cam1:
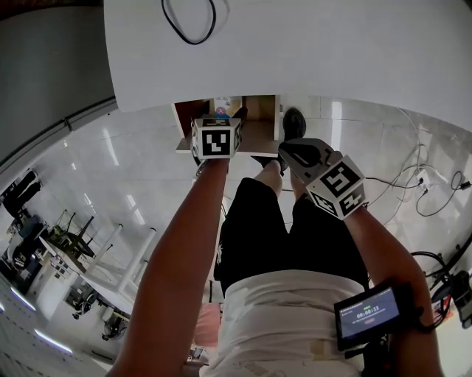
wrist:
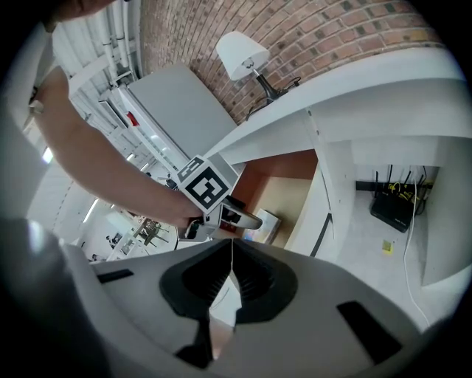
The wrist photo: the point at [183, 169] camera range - 7.7 inches
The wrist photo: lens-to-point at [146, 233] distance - 92.2 inches
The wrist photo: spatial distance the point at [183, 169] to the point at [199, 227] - 4.5 inches
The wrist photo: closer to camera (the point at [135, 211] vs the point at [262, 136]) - the point at [135, 211]
